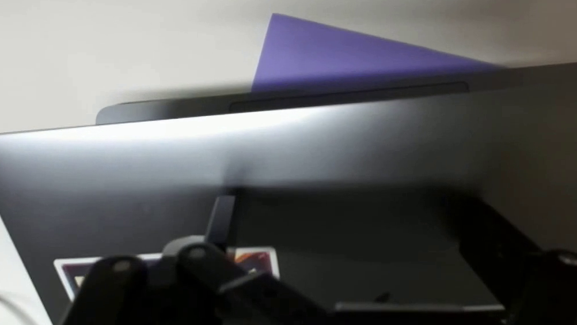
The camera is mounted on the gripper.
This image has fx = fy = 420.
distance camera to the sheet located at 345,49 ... 10 inches
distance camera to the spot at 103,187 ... 7 inches
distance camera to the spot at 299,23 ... 10 inches
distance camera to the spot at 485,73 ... 10 inches
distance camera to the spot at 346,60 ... 10 inches
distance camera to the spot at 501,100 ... 6 inches
